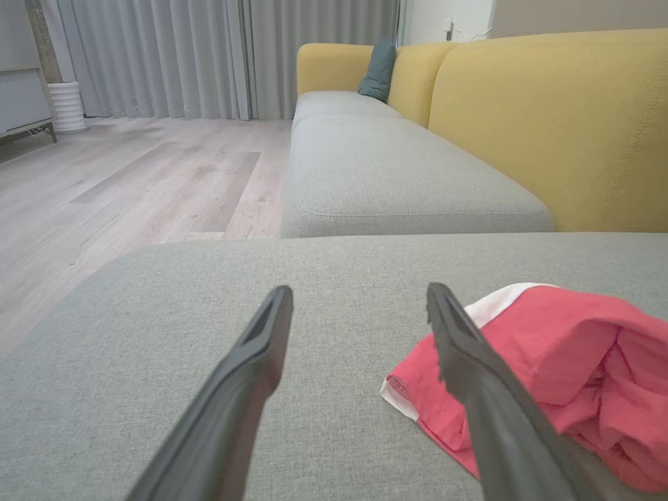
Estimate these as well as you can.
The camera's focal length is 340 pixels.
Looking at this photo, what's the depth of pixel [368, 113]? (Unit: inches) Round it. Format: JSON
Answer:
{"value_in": 66}
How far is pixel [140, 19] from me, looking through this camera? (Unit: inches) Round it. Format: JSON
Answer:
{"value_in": 126}
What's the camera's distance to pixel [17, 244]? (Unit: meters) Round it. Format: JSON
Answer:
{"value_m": 1.22}
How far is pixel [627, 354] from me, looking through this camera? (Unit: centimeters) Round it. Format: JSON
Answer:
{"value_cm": 17}
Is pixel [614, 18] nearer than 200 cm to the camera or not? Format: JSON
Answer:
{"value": true}
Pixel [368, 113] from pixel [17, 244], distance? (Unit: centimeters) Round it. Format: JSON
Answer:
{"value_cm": 150}
